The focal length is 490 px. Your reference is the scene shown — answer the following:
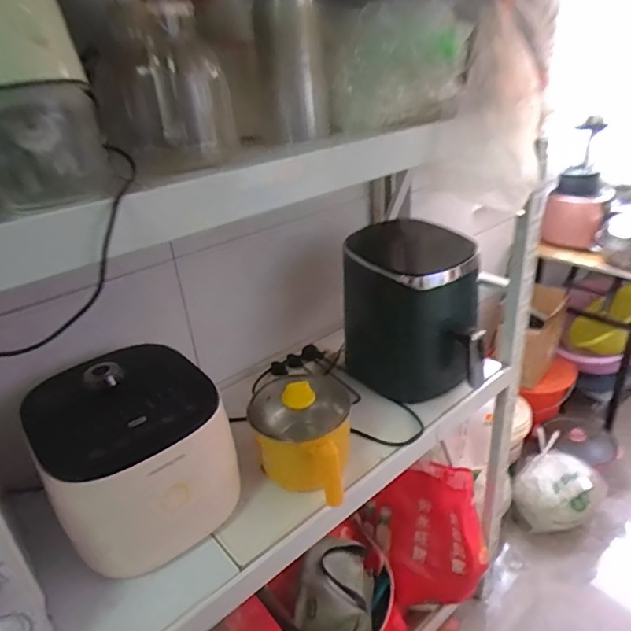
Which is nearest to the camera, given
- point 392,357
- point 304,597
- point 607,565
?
point 392,357

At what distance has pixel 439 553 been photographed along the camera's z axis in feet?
4.16

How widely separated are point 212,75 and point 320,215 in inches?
23.28

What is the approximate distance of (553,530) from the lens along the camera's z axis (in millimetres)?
1562

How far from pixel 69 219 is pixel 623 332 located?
1.90 metres

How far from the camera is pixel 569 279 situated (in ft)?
6.45

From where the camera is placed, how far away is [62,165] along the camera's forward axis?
40.8 cm

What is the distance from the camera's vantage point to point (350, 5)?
26.91 inches

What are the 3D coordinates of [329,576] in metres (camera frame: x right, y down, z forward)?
(0.032, 0.613, 1.164)

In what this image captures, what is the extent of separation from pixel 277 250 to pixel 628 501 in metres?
1.47

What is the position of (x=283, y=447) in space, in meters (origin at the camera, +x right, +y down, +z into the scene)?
(-0.051, 0.210, 0.787)

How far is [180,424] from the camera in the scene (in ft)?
2.18

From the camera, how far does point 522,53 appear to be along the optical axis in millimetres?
636

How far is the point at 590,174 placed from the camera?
1761 mm

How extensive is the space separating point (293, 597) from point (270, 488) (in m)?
0.50

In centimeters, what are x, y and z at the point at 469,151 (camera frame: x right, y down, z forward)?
(20.7, -22.1, 66.6)

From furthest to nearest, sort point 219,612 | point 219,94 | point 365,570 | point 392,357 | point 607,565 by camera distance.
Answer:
point 607,565 > point 365,570 > point 392,357 > point 219,612 > point 219,94

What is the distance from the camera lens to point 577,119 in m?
1.90

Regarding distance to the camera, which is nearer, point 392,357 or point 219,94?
point 219,94

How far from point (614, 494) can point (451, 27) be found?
1.67 meters

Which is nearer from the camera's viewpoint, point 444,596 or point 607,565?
point 444,596

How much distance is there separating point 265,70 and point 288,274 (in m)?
0.54
